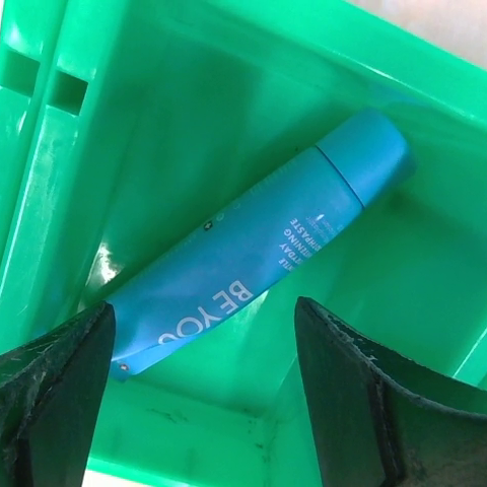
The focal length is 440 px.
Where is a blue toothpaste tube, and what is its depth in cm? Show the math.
Pixel: (248, 246)
Endpoints: (222, 210), (276, 281)
Apparent size = √((276 − 222)² + (281 − 210)²) = 89 px
Physical size ≈ 3.0 cm
Distance from the camera = focal length × physical size / apparent size = 440 × 3.0 / 89 = 14.8 cm
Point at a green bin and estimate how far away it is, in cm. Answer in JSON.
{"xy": [158, 96], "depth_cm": 15.4}
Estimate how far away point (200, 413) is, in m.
0.19
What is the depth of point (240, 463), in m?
0.18
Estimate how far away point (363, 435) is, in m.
0.08
